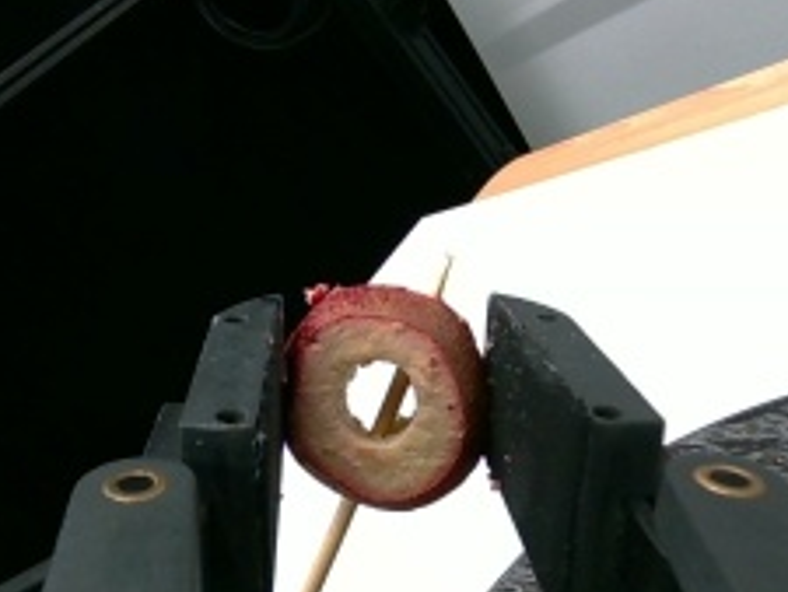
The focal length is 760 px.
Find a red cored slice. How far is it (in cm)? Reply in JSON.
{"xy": [390, 324], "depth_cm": 9.2}
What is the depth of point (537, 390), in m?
0.08
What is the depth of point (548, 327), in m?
0.09
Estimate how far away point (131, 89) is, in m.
1.28
